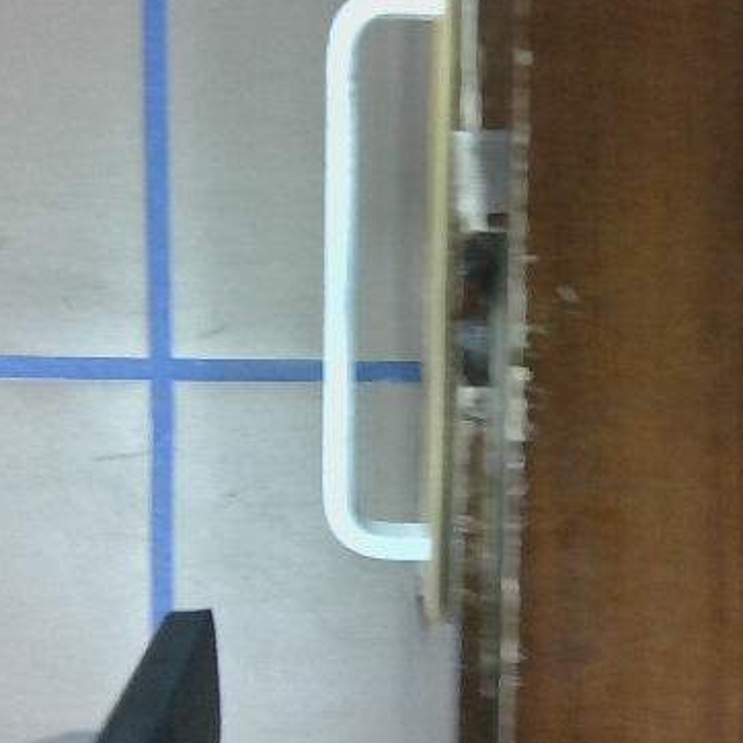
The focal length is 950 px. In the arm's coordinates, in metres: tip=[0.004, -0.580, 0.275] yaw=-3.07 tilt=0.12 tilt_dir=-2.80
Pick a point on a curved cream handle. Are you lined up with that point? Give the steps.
Curved cream handle: at (376, 538)
Spot straight below the gripper: (432, 470)
Offset right in the picture: about -0.014 m
Offset up in the picture: about -0.026 m
Picture right, in the arm's axes = (cos(yaw), sin(yaw)) = (cos(-3.07), sin(-3.07)) = (-0.997, -0.072)
Picture up, in the arm's axes = (-sin(yaw), cos(yaw)) = (0.072, -0.997)
Move = offset right * picture right + offset up * picture up = -0.014 * (-0.997, -0.072) + (-0.026) * (0.072, -0.997) = (0.012, 0.027) m
Goal = tip + move = (0.004, -0.580) + (0.012, 0.027) = (0.016, -0.553) m
Distance to move = sqrt(0.012^2 + 0.027^2) = 0.030 m
Lined up (within 0.02 m)? 0.030 >= 0.02, so no
